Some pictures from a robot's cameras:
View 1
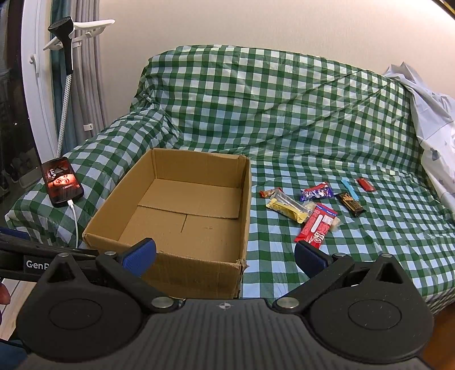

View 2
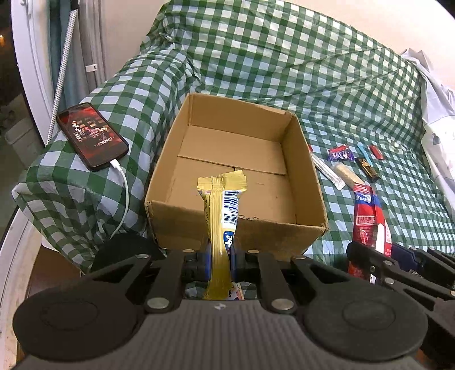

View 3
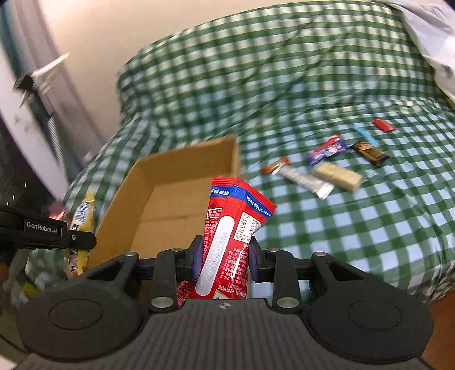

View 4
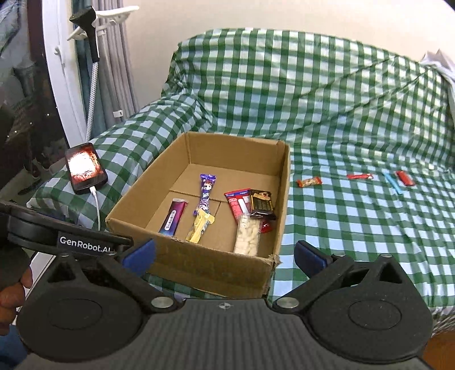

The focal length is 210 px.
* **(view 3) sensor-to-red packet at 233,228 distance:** 130 mm
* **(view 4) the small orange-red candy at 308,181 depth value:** 563 mm
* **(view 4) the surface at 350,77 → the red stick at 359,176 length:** 370 mm
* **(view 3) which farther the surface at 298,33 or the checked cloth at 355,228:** The surface at 298,33
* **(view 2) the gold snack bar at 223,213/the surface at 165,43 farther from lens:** The surface at 165,43
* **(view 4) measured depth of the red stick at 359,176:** 566 mm
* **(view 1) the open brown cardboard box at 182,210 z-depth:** 512 mm
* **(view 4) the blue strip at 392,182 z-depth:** 531 mm
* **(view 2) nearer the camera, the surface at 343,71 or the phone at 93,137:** The phone at 93,137
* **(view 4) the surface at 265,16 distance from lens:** 652 mm
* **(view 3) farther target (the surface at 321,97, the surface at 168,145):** The surface at 168,145
